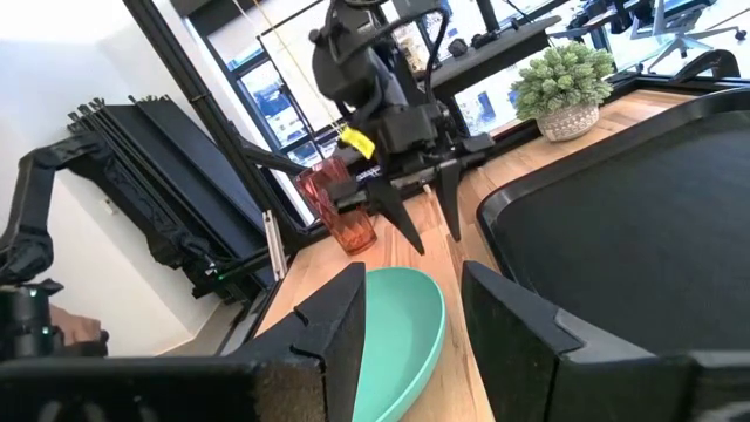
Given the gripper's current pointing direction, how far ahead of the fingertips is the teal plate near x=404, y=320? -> 25 centimetres
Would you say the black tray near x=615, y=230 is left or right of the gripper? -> right
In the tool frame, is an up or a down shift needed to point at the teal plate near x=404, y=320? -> down
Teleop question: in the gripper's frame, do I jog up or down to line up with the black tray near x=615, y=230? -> down
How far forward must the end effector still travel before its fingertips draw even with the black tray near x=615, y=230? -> 25 centimetres
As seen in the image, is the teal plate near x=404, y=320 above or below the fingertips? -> below
